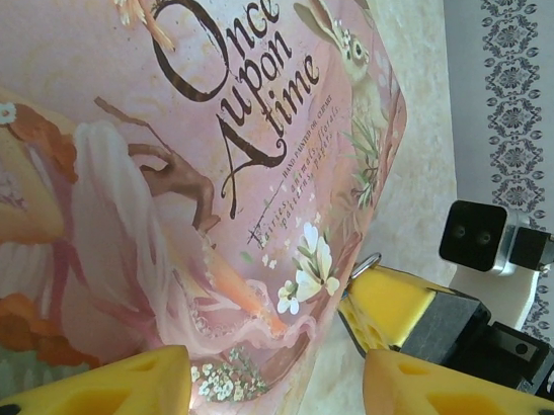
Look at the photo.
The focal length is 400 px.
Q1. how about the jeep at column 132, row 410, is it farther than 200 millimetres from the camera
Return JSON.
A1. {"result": null}

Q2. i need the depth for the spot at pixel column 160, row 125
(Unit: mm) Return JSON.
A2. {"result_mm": 98}

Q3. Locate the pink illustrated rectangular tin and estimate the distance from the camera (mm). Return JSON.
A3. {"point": [107, 210], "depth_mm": 86}

